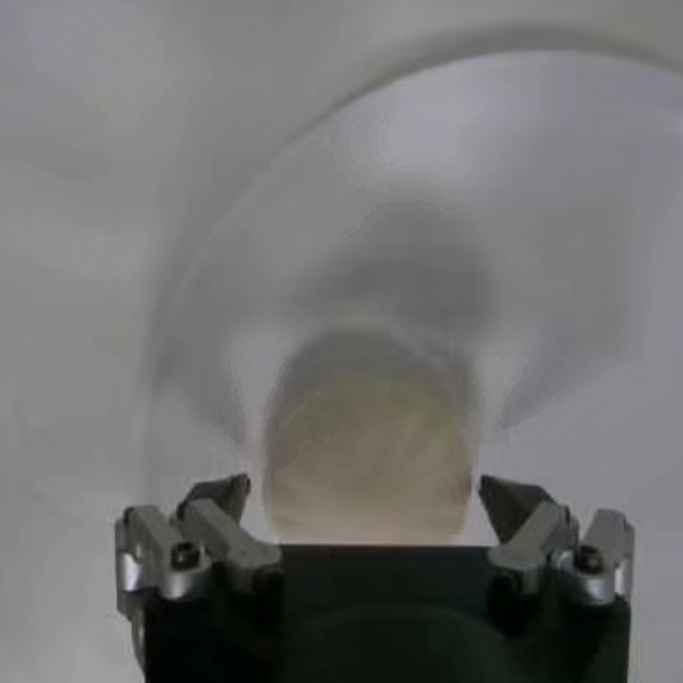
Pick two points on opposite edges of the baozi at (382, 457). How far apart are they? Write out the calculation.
True size ≈ 8.7 cm
Edges: (266, 457), (468, 457)
Size in the image = 468 - 266 = 202 px
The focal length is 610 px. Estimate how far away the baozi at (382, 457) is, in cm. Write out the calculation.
Distance = focal length · true size / size in the image = 610 · 8.7 / 202 = 26.3 cm
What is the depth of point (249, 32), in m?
0.25
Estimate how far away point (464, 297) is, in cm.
25.2
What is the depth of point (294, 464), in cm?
25.8
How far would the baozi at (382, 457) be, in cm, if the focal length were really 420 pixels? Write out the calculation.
Distance = focal length · true size / size in the image = 420 · 8.7 / 202 = 18.1 cm
